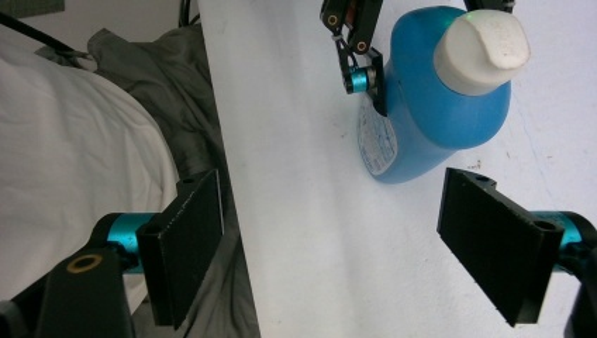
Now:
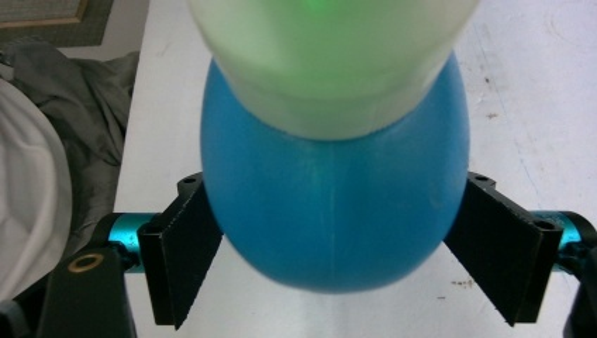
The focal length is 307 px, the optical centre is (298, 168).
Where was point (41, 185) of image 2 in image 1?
[158, 154]
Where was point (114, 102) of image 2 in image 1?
[183, 77]
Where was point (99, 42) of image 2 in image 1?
[62, 8]
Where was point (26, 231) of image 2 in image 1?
[161, 189]
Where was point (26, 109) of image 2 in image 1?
[121, 95]
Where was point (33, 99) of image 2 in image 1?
[121, 86]
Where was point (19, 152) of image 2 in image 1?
[136, 132]
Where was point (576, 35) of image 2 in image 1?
out of view
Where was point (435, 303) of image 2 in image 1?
hidden
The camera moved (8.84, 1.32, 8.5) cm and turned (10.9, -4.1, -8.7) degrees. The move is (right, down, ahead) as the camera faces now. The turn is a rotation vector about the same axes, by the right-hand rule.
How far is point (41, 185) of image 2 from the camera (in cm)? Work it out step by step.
Match in image 1: (158, 154)
Lens distortion: small
Corrected for the turn = (158, 154) rotated by (-10.9, 4.1, 8.7) degrees = (183, 193)
Shift in x = 183 − 41 = 142 px
Pixels from centre = 183 − 298 = -115 px
Depth = (focal length × move right − pixels from centre × move ahead) ÷ shift = (307 × 8.84 − (-115) × 8.5) ÷ 142 = (2713.88 − (-977.5)) ÷ 142 = 3691.38 ÷ 142 = 26.0 cm
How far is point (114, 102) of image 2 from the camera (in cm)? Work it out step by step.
Match in image 1: (183, 77)
Lens distortion: small
Corrected for the turn = (183, 77) rotated by (-10.9, 4.1, 8.7) degrees = (221, 125)
Shift in x = 221 − 114 = 107 px
Pixels from centre = 221 − 298 = -77 px
Depth = (focal length × move right − pixels from centre × move ahead) ÷ shift = (307 × 8.84 − (-77) × 8.5) ÷ 107 = (2713.88 − (-654.5)) ÷ 107 = 3368.38 ÷ 107 = 31.5 cm
